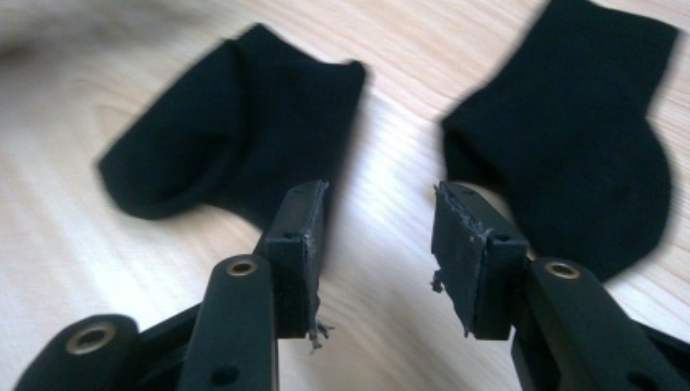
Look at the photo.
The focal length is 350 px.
Find any flat sock. Give the pixel, then the depth in cm.
Answer: (244,123), 16.9 cm
